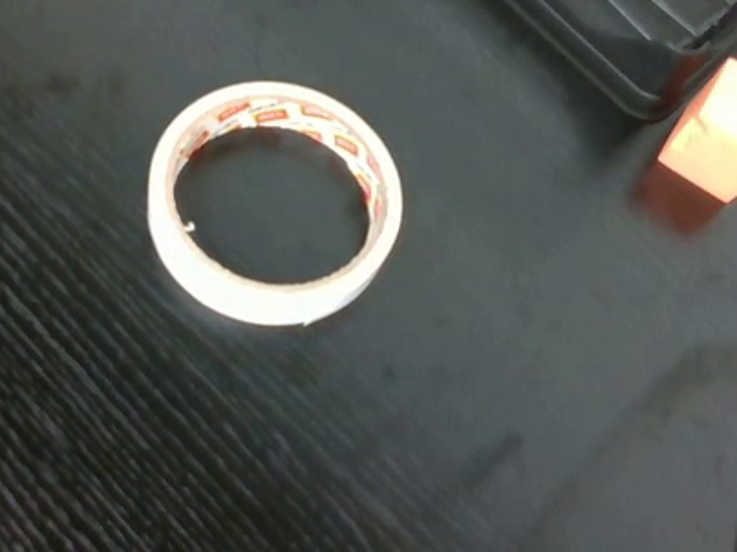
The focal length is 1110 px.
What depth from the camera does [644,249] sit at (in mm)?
458

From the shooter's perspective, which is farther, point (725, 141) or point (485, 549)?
point (725, 141)

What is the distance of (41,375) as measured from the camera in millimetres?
373

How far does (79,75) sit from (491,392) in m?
0.20

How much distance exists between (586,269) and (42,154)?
0.21 m

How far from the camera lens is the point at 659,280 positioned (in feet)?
1.49

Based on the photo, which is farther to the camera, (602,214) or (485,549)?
(602,214)

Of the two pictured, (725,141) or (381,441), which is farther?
(725,141)

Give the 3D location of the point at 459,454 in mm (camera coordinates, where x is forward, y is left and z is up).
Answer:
(401, -33, -65)

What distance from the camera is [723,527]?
1.368 ft

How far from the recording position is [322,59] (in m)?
0.46

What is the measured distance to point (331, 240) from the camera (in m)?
0.42

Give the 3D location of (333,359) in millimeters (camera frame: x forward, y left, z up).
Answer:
(403, 13, -30)

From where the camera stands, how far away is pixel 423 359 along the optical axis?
1.354 ft

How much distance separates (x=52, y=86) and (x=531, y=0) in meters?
0.21

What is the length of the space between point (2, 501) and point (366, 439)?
4.81 inches

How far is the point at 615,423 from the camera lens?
1.386ft

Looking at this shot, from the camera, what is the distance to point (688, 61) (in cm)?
45.7

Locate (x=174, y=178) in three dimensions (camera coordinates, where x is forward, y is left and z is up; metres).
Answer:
(0.408, 0.071, 0.036)

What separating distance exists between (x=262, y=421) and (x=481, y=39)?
0.654ft

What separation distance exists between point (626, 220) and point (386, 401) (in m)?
0.14
